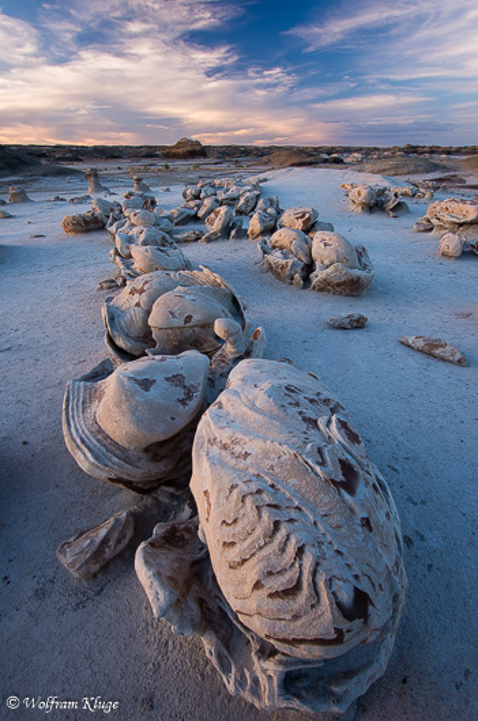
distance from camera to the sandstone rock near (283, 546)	0.944 meters.
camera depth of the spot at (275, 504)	0.989 meters.
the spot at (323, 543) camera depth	0.943 meters.
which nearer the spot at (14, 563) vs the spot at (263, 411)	The spot at (263, 411).
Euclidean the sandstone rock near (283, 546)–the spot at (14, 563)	0.943 meters.
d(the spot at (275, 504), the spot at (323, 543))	0.129 meters.
